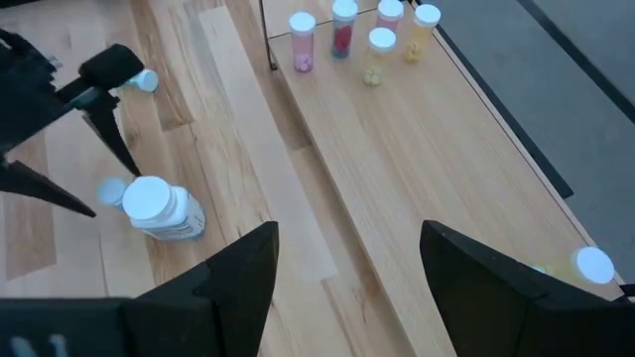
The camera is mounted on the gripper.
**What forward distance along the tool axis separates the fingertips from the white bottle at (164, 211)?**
approx. 146 millimeters

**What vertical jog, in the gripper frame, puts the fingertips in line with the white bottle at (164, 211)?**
down: 63 millimeters

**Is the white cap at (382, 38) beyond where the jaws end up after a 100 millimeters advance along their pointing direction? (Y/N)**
Y

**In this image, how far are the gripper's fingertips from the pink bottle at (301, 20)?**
approx. 280 millimeters

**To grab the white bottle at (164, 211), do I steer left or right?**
left

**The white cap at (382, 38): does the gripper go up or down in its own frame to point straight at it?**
up

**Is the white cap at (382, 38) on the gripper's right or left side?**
right

